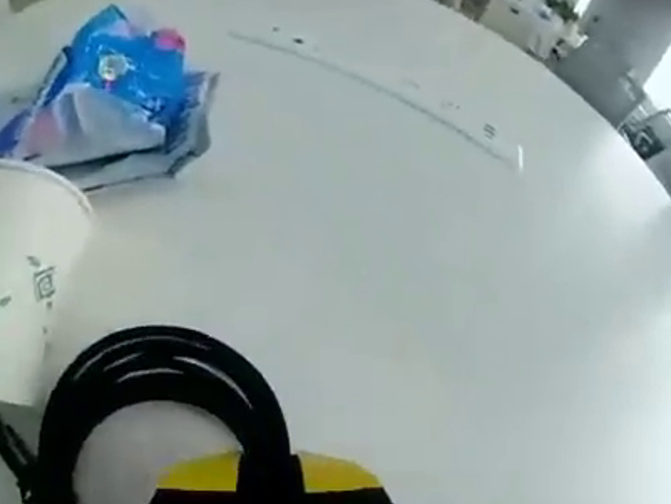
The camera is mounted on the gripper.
**Which of the point at column 544, row 282 and the bench at pixel column 532, row 344 is at the front, depth-wise?**
The bench at pixel column 532, row 344

**Distance between the point at column 92, row 236 and the point at column 81, row 436 please**
9.8 centimetres

**how far between the point at column 101, row 280 and the blue packets at pixel column 104, row 101**
9.0 centimetres

**I need to know: is the blue packets at pixel column 104, row 101 over 20 centimetres from the camera?**
No

**how far between the point at column 99, row 253 and the bench at pixel column 532, row 344**
24.7 centimetres

**Give me the direct distance from the point at column 300, row 253 to the point at column 472, row 47.**
53.5 centimetres

